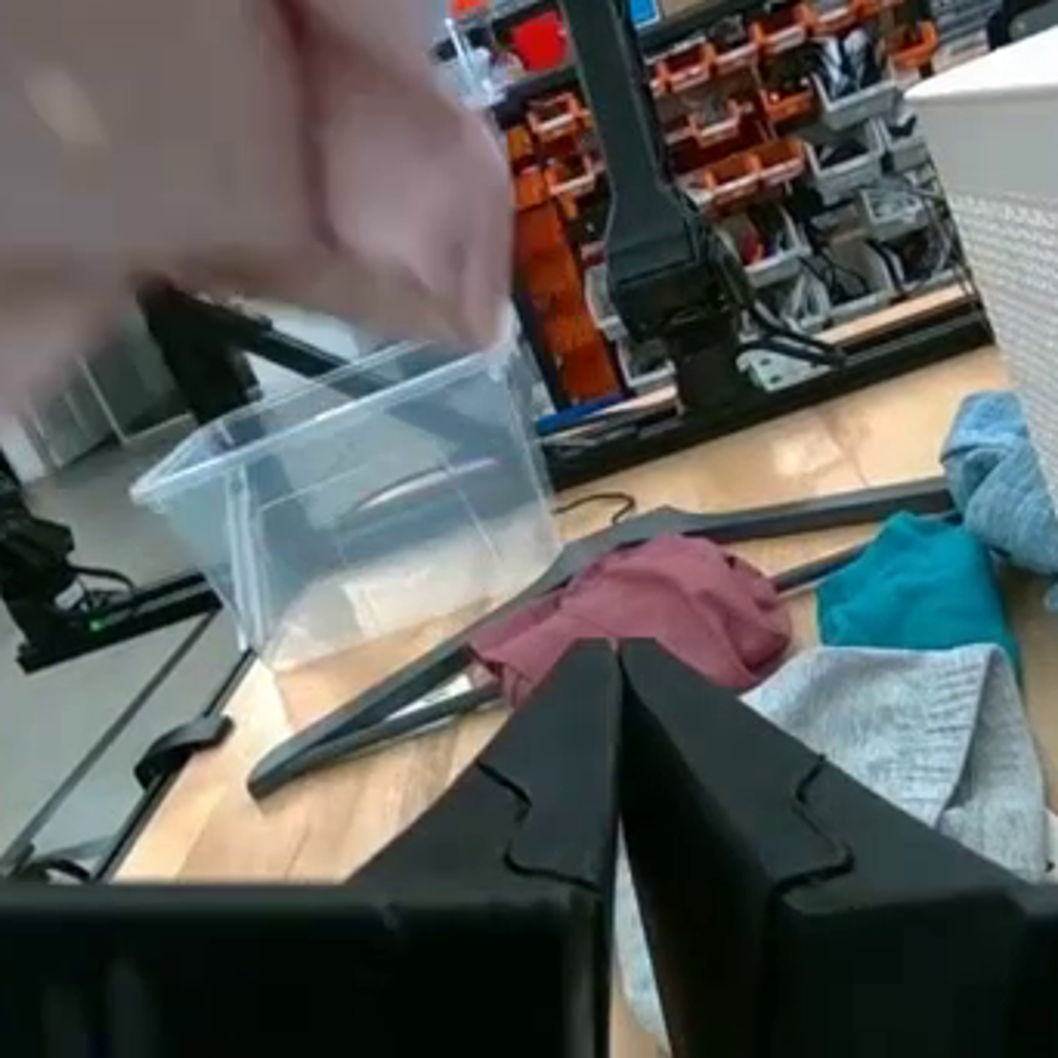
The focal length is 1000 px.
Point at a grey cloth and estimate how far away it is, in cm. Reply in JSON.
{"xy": [911, 716], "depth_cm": 34.2}
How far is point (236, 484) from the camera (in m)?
0.615
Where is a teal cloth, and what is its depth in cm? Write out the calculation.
Location: (911, 598)
Edge pixels: (833, 574), (1001, 601)
Span in the image = sqrt((1001 - 833)**2 + (601 - 574)**2) = 170 px
True span ~ 7.3 cm
Depth = focal length * true span / span in the image = 1000 * 7.3 / 170 = 42.9 cm
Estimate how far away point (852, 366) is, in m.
0.749
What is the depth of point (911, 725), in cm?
33.9
